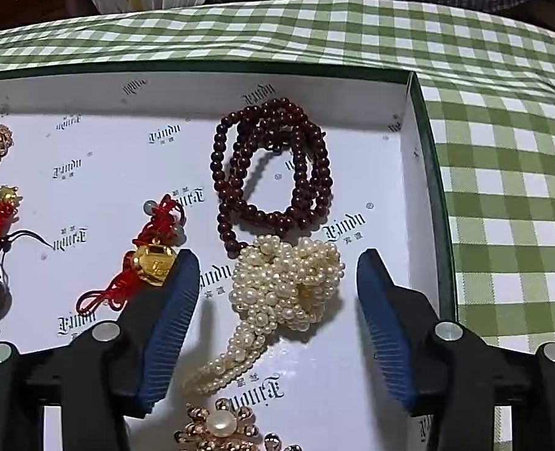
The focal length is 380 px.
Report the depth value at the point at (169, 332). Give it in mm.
91 millimeters
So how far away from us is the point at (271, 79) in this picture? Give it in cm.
17.6 centimeters
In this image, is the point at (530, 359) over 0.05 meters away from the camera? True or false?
true
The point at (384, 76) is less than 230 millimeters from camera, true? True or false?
true
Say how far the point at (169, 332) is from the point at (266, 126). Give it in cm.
11.3 centimeters
